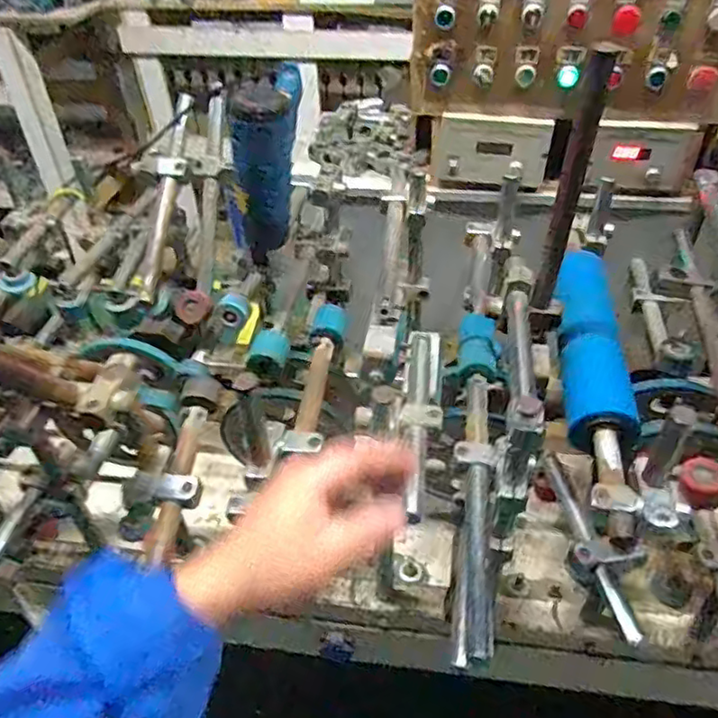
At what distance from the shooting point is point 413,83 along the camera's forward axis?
3.424ft

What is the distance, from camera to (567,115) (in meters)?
1.004

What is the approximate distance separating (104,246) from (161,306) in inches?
9.23

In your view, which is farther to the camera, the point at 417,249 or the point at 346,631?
the point at 417,249

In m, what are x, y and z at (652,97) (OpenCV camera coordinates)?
(0.449, -0.400, 0.976)

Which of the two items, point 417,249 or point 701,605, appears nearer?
point 701,605

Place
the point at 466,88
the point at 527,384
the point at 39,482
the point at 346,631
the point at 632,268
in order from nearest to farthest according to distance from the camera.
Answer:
the point at 527,384 < the point at 39,482 < the point at 346,631 < the point at 466,88 < the point at 632,268

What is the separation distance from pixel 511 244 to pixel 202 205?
49.5cm

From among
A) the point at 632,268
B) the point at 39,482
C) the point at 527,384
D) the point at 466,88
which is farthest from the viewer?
the point at 632,268

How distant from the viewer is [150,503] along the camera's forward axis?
0.731 metres

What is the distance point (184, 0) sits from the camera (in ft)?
7.935

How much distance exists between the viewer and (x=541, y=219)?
101.1cm

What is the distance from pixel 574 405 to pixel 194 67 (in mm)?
2480

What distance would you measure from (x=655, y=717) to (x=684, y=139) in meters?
1.126

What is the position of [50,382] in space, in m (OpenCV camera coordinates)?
(-0.336, 0.026, 0.698)

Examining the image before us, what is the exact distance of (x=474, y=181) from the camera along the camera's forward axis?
110.1 centimetres

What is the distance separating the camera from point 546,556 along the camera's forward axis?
0.983m

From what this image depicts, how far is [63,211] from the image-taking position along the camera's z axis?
119.4cm

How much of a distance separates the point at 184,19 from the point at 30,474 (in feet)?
7.378

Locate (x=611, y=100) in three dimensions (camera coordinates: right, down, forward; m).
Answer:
(0.387, -0.397, 0.980)

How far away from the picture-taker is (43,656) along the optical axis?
353mm

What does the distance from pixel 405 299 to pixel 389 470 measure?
693 millimetres

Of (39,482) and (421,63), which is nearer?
(39,482)
